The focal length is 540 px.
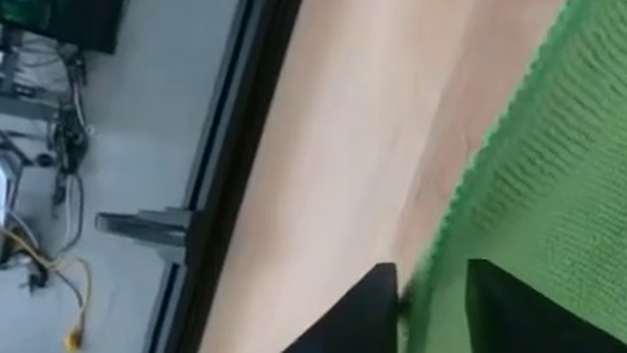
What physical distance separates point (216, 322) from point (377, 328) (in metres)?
0.213

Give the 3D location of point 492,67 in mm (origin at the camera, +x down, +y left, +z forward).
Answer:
(-36, -60, 177)

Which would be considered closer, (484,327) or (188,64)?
(484,327)

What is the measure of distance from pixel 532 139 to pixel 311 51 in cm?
13.3

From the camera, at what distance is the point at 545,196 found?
5.39 inches

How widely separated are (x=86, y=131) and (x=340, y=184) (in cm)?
264.8

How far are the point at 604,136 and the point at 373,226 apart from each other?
0.317 ft

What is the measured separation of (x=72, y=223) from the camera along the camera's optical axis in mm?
2630

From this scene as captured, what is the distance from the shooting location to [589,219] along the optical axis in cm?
13.3

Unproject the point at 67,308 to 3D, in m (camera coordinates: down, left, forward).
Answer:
(0.601, 1.102, 2.570)

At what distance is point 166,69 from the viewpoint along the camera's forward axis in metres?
2.191

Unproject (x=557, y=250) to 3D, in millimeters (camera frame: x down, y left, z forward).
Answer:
(20, -65, 137)

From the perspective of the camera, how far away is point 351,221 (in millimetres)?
215

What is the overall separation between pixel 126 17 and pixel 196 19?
1.906ft

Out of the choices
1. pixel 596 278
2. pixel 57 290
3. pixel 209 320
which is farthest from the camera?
pixel 57 290

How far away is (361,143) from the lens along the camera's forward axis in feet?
0.711

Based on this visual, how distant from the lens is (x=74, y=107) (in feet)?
8.927

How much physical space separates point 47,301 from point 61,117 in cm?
88.8

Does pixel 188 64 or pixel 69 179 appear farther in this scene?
pixel 69 179

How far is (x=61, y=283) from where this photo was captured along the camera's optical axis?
8.726ft

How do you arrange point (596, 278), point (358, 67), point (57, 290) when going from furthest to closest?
point (57, 290), point (358, 67), point (596, 278)

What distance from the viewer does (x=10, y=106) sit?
2.680 meters

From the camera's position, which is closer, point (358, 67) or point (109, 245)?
point (358, 67)
